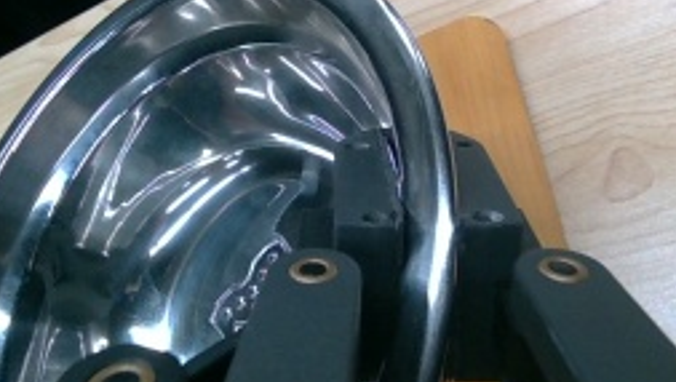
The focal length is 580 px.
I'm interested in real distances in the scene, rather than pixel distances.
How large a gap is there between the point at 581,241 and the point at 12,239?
14.3 cm

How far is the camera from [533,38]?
0.176 m

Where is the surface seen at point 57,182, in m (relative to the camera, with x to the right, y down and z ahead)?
(-0.075, -0.002, 0.157)

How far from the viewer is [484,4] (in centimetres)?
19.1

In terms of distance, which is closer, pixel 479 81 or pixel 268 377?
pixel 268 377

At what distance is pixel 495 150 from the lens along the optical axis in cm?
16.4

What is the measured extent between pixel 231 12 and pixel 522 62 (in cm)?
9.2

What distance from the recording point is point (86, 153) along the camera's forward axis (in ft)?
0.520

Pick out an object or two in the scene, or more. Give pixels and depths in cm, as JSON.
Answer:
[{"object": "shiny round steel bowl", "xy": [196, 212], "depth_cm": 16.3}, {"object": "orange wooden coaster", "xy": [479, 92], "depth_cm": 17.5}]

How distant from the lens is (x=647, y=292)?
134 mm

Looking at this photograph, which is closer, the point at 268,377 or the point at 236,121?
the point at 268,377

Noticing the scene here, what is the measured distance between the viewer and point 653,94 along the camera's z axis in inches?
5.90

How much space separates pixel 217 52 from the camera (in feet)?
0.479

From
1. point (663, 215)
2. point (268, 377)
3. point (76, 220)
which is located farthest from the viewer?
point (76, 220)

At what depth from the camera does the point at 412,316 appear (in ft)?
0.237

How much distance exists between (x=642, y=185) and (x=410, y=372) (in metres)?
0.102

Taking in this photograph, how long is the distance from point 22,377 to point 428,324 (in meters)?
0.116

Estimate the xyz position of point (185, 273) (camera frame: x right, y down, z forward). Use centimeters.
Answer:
(-4.0, 2.2, 15.8)
